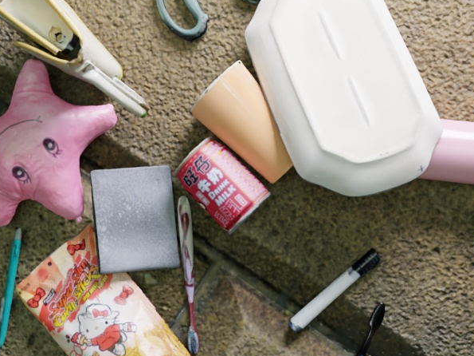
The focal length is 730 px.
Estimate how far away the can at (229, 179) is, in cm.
81.7
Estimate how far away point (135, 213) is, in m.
0.833
